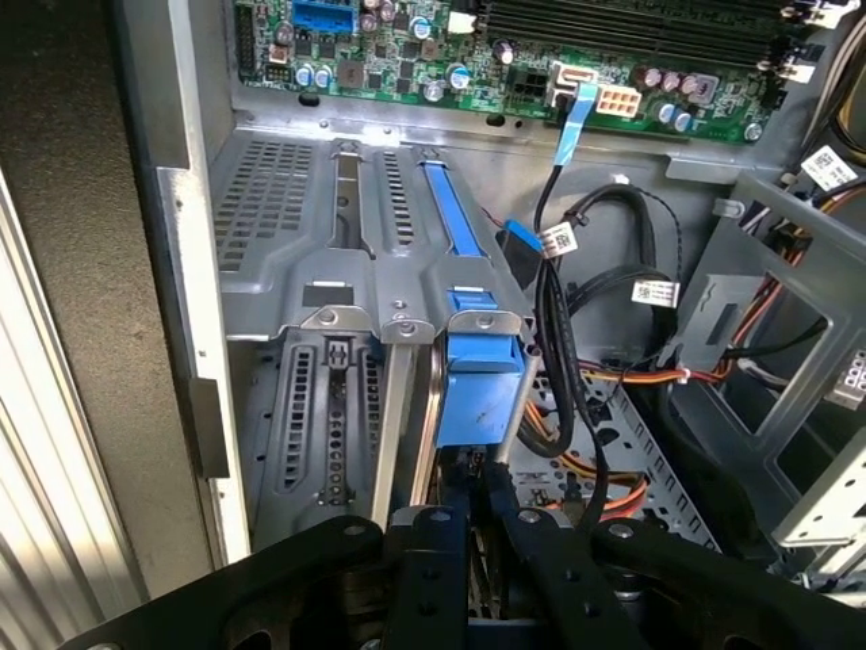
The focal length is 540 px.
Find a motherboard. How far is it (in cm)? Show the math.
Location: (681, 68)
Edge pixels: (238, 71), (809, 71)
Span in the image = 809 - 238 = 571 px
True span ≈ 23.9 cm
Depth = focal length * true span / span in the image = 540 * 23.9 / 571 = 22.6 cm
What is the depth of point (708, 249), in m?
0.29
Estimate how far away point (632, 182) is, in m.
0.28
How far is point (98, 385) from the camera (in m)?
0.10
